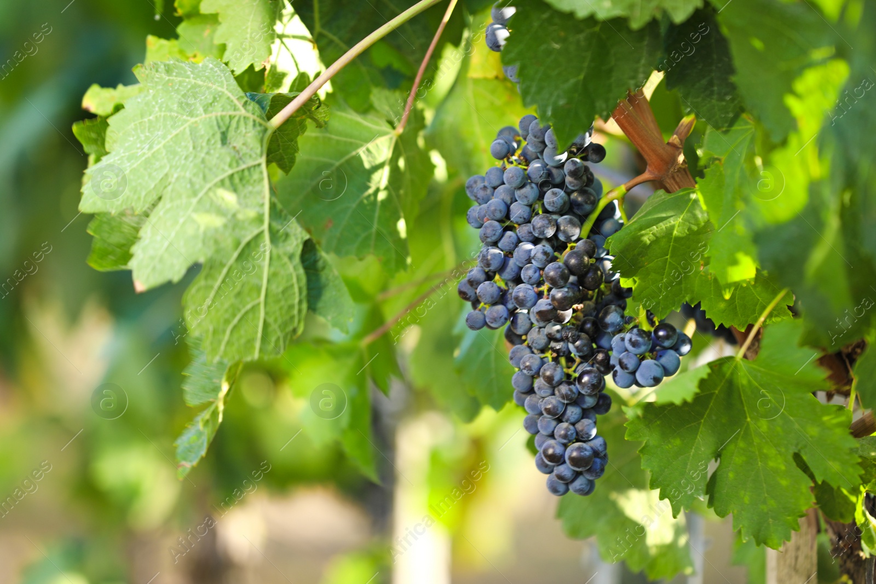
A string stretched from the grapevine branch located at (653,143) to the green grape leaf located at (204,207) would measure 231mm.
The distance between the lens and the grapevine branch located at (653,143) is 449mm.
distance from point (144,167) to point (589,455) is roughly 274mm
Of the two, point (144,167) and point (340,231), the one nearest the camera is point (144,167).
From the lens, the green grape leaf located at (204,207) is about 416mm away.
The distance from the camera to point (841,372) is 481mm.
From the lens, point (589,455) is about 463mm away.
